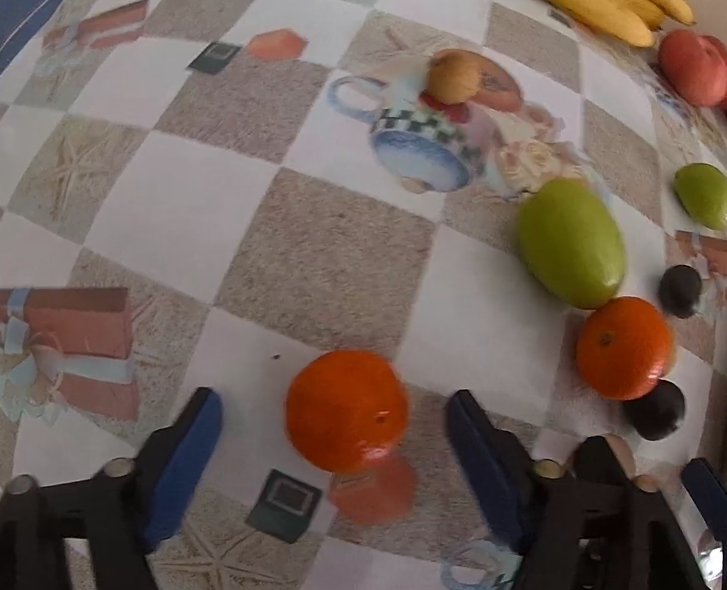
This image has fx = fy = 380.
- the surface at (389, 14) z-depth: 166 mm
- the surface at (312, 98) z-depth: 148 mm
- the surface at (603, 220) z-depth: 113 mm
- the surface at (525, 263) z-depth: 142 mm
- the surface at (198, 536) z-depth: 104 mm
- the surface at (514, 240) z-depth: 144 mm
